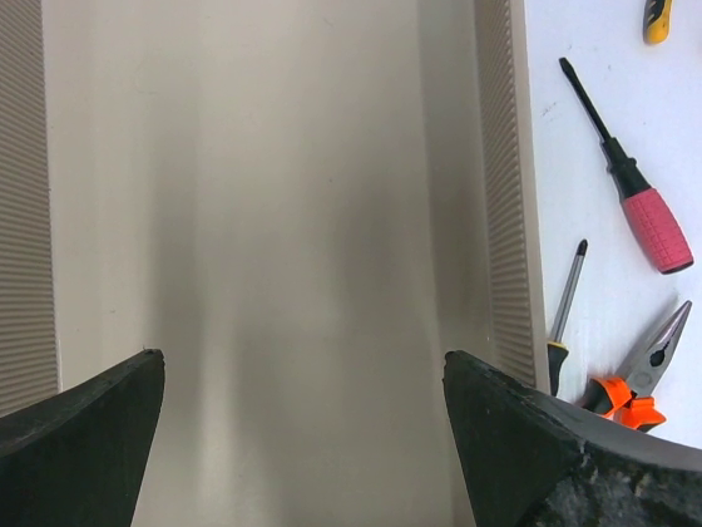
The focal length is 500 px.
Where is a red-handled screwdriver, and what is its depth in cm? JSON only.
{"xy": [658, 234], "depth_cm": 30.9}
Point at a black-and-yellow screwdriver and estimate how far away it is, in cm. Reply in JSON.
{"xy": [558, 353], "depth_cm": 32.2}
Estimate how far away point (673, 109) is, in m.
0.325
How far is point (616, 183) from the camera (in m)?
0.328
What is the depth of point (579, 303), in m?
0.331
